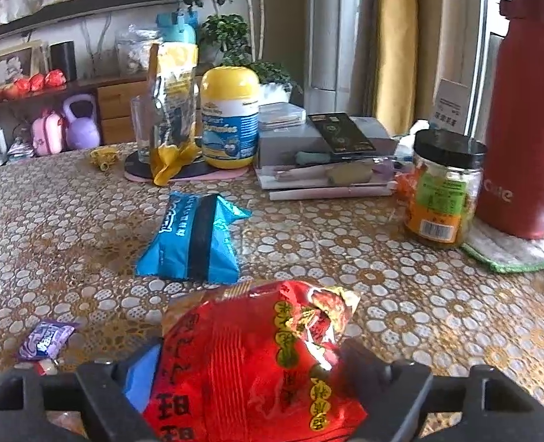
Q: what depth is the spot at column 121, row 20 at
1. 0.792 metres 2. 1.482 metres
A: 2
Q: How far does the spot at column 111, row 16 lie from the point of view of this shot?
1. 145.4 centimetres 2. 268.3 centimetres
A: 1
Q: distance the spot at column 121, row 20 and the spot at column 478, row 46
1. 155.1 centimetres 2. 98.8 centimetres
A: 1
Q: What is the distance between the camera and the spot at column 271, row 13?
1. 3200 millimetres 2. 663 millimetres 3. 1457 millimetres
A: 3
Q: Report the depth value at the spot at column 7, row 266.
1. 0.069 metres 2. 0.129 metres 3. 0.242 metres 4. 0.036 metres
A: 3
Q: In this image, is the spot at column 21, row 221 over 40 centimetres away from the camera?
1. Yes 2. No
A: 2
